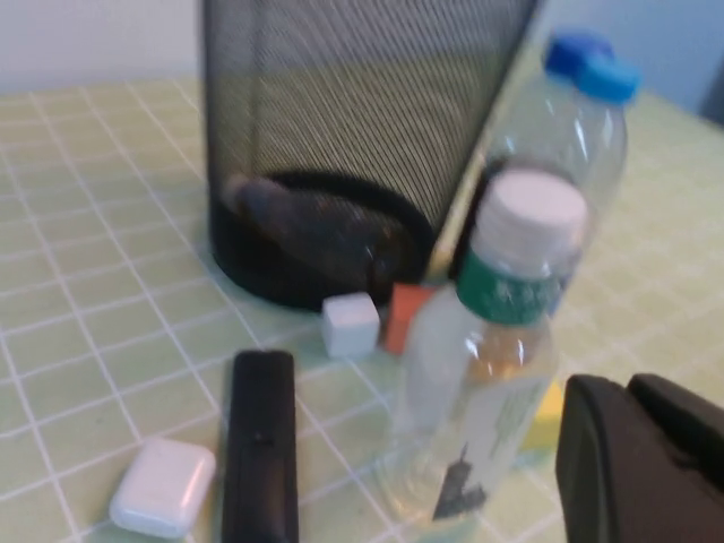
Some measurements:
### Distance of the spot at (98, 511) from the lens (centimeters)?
Approx. 36.0 cm.

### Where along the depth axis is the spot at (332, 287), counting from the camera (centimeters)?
Approx. 48.0 cm.

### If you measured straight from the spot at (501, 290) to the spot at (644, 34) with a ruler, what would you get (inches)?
Approx. 38.8 in.

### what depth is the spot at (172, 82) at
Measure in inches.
Approx. 29.1 in.

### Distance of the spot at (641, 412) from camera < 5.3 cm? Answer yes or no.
No.

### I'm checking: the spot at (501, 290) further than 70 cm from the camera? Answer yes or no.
No.

